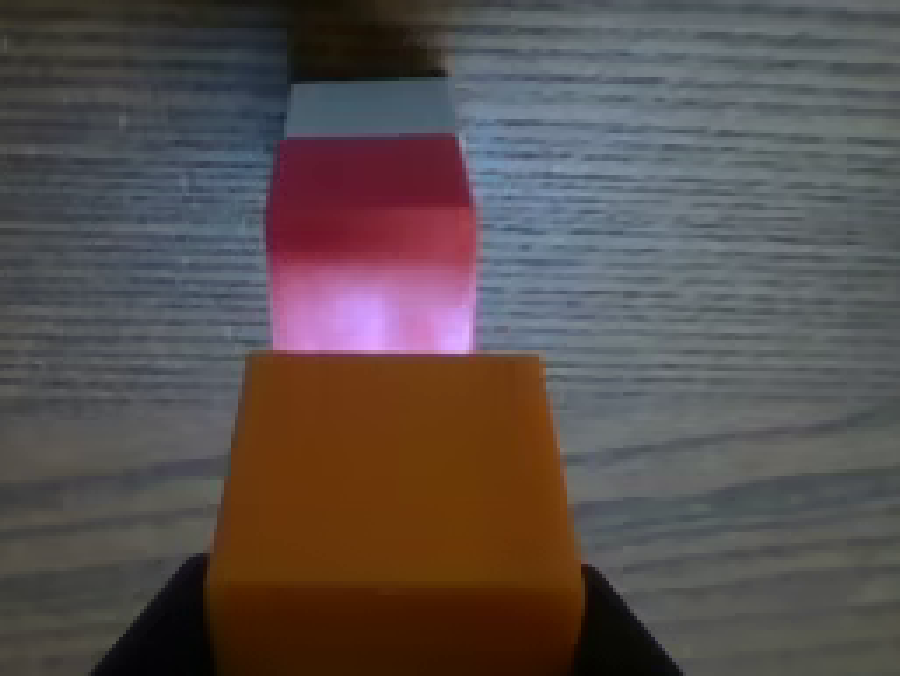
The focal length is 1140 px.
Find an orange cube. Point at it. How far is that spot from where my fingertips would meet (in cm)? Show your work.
Where the fingertips would meet: pixel (377, 633), depth ≈ 9.6 cm
Orange cube: pixel (393, 590), depth ≈ 7.7 cm
Ahead = object depth − fingertip depth = 7.7 − 9.6 = -1.9 cm
Right of the fingertips ≈ 0.1 cm
Down from the fingertips ≈ -1.0 cm
Straight-line distance = √(ahead² + right² + down²) = √((-1.9)² + 0.1² + (-1.0)²) = 2.1 cm
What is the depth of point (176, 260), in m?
0.19
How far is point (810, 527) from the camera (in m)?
0.22
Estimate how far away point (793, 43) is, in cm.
18.1
